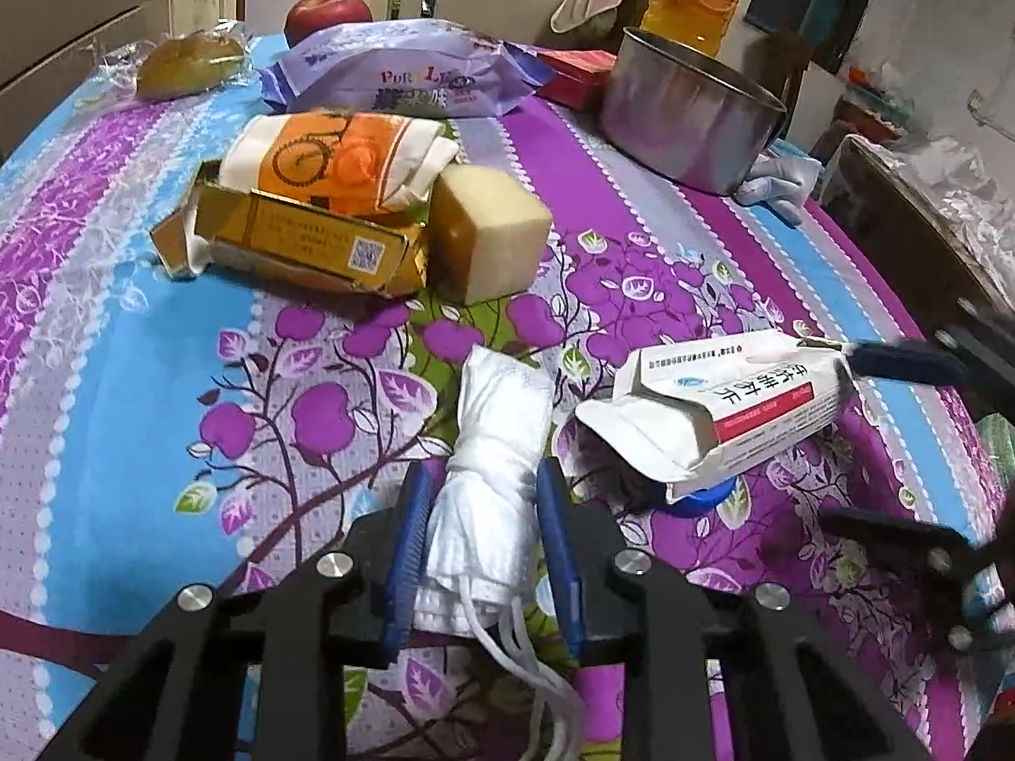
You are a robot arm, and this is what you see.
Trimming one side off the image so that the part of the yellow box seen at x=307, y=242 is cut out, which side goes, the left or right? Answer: left
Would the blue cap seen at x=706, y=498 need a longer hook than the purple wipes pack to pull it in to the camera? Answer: no
